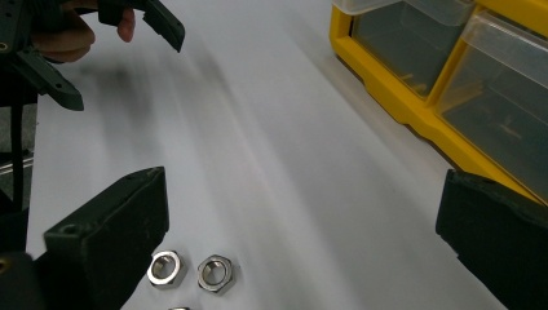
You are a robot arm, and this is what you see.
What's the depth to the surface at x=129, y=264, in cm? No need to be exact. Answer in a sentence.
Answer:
The surface at x=129, y=264 lies at roughly 7 cm from the camera.
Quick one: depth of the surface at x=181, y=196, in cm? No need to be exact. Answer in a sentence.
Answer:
The camera sees the surface at x=181, y=196 at a depth of 22 cm.
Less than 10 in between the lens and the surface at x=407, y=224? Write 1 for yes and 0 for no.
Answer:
1
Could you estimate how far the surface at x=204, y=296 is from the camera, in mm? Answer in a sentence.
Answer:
The z-distance from the camera to the surface at x=204, y=296 is 177 mm.
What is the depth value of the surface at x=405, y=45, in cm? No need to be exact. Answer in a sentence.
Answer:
From where the picture was taken, the surface at x=405, y=45 is about 24 cm away.
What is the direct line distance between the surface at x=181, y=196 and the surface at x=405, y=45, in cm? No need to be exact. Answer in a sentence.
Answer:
The actual distance between the surface at x=181, y=196 and the surface at x=405, y=45 is close to 23 cm.
